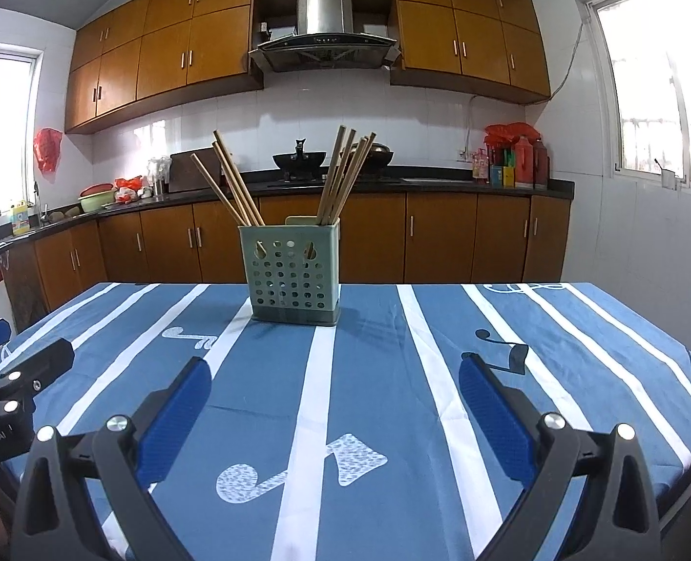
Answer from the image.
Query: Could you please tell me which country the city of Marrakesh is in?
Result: Morocco.
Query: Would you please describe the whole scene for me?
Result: This is a kitchen with wooden cabinets, a dark countertop along the walls and windows on both sides. In front is a table covered with a blue and white striped cloth decorated with musical notes, with a perforated holder of chopsticks on it. Parts of a black gripper with blue pads are visible in the foreground.
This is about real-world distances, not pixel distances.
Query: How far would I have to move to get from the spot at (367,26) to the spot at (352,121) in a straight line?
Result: 0.81 m
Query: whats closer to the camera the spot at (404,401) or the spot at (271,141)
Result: the spot at (404,401)
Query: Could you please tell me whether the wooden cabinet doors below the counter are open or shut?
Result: The wooden cabinet doors below the counter appear to be shut.
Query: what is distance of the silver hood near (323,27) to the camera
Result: 1.34 m
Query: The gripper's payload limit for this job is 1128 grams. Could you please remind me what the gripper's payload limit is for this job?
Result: 1128 grams.
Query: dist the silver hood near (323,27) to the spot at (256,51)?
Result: 0.45 m
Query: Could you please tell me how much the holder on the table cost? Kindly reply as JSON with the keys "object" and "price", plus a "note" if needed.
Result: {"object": "holder on the table", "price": null, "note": "The price can't be told from the photo."}
